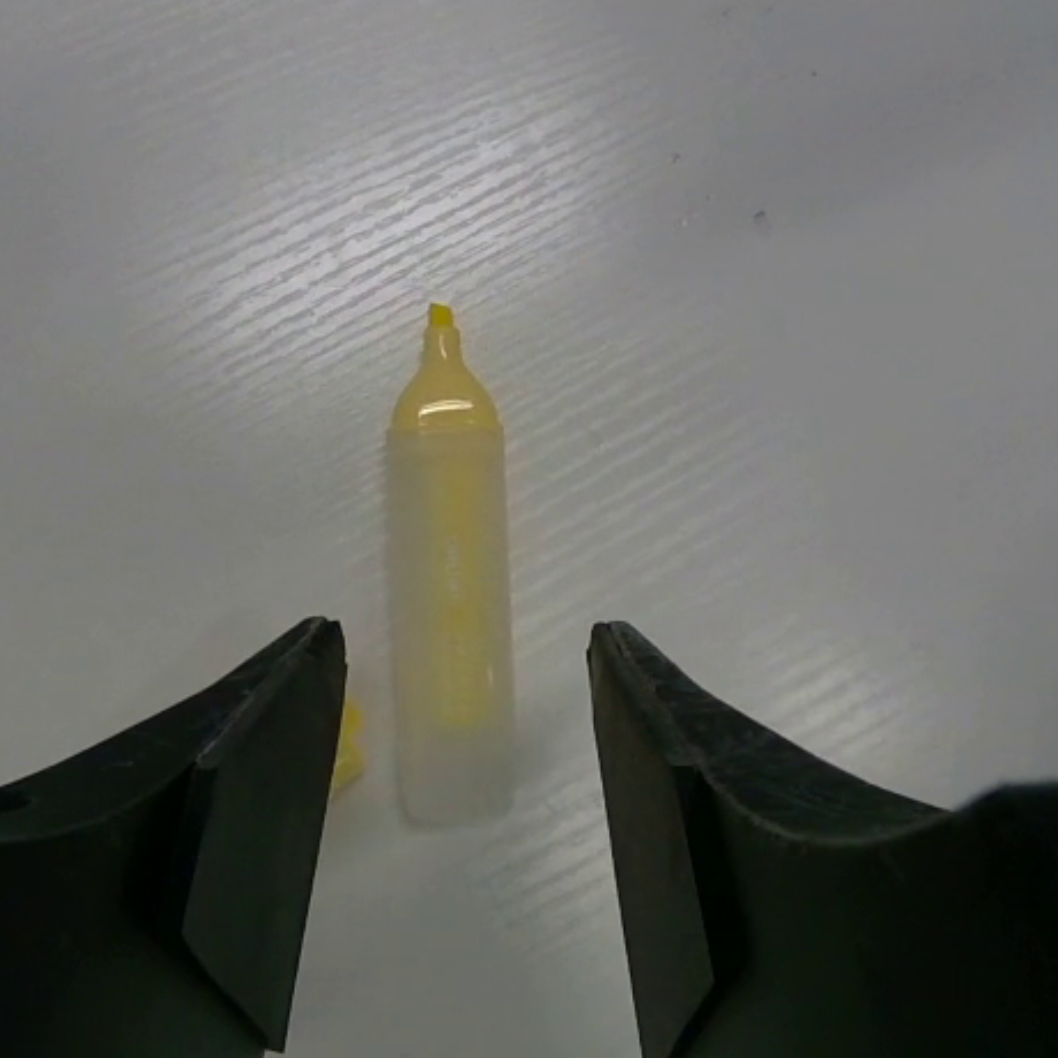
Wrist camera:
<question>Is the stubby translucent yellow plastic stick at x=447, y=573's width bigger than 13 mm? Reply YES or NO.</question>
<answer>YES.</answer>
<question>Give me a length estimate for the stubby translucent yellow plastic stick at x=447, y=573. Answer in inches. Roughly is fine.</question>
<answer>4 in or so.</answer>
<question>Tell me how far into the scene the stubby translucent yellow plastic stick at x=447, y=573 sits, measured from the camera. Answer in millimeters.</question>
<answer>I'd estimate 178 mm.</answer>
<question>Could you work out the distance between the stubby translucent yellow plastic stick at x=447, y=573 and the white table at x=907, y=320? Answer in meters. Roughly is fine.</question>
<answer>Approximately 0.12 m.</answer>
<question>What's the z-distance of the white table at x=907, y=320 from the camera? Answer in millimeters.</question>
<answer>Around 204 mm.</answer>
